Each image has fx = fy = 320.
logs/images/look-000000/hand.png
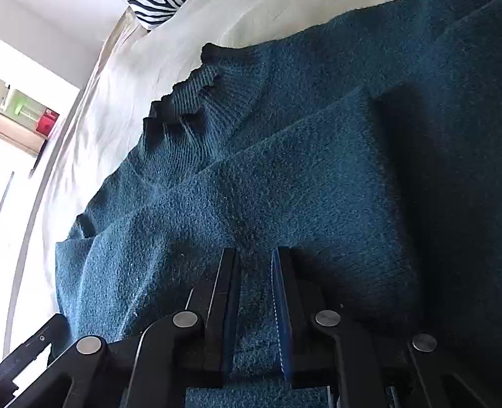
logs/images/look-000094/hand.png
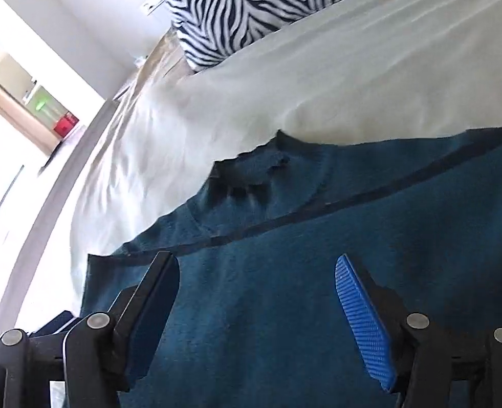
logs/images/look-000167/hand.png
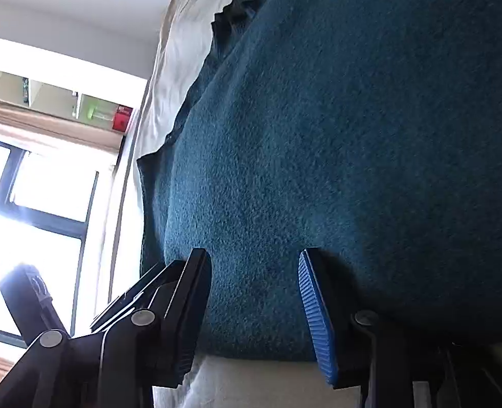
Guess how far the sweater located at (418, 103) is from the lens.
0.085 m

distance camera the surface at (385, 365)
0.060 m

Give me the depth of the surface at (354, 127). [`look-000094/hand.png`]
0.269 m

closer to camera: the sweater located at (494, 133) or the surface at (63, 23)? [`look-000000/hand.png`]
the sweater located at (494, 133)

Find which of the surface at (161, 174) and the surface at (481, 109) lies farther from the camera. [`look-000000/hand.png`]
the surface at (161, 174)

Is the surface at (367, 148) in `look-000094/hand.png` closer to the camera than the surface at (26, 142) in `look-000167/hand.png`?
yes

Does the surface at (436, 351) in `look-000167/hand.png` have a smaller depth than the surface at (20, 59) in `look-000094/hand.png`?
yes

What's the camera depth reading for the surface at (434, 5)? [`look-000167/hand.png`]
0.076 m

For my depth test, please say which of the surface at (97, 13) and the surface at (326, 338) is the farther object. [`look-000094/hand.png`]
the surface at (97, 13)

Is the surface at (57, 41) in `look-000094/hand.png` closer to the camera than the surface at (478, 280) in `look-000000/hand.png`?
no

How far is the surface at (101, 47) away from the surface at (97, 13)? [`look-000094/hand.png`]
0.254 m

